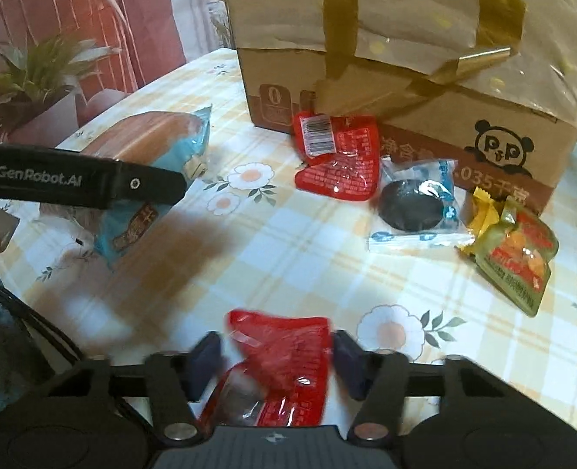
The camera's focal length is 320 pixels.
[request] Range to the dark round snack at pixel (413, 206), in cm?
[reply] 20.1
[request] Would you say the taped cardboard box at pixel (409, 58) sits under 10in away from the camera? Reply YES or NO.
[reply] YES
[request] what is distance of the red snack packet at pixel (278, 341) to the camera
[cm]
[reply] 13.8
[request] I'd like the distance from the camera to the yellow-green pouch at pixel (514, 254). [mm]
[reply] 173
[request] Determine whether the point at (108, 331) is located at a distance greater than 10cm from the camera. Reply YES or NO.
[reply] YES
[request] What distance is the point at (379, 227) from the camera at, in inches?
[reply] 8.5
